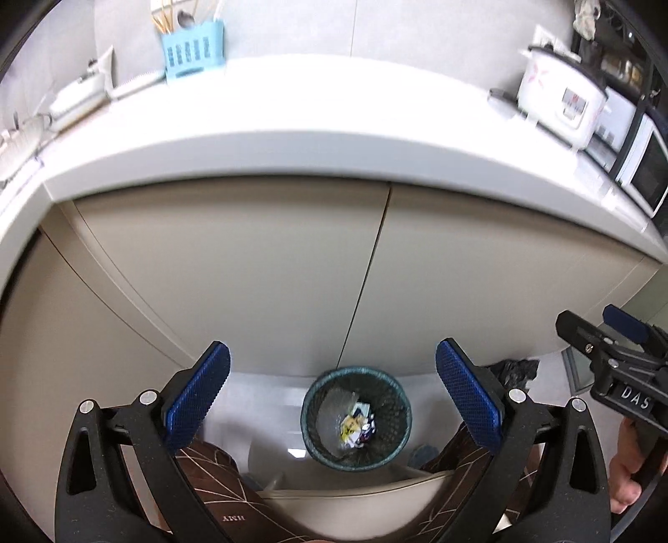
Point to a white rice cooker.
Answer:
(564,98)

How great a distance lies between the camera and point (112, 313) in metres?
0.331

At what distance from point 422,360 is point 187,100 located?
74.4 centimetres

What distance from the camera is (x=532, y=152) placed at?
20.8 cm

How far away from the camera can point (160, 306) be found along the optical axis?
1.306 ft

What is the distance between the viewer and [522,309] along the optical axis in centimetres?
41.7

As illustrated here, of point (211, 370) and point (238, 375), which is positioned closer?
point (211, 370)

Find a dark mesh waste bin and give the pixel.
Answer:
(356, 418)

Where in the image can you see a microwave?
(645,171)

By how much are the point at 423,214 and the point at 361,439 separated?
70.7cm

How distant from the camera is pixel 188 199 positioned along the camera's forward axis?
21.6 cm

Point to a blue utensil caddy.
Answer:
[193, 52]

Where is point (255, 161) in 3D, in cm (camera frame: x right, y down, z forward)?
(-5.7, -8.5, 17.3)

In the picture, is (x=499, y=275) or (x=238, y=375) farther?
(x=238, y=375)

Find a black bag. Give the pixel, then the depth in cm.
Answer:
(516,372), 70.6 cm

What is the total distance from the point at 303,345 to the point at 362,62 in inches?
26.15

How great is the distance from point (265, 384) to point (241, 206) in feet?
2.485

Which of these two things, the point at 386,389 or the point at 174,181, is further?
the point at 386,389

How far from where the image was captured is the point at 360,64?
40.6 centimetres

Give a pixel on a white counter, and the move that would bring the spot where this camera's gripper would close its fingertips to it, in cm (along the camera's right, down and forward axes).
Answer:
(317, 130), offset (-0.9, -13.4, 2.7)

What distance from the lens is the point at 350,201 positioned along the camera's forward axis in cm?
23.0

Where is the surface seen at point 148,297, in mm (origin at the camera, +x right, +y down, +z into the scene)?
(-325, 40, 370)

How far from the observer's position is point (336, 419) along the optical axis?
69.7 centimetres
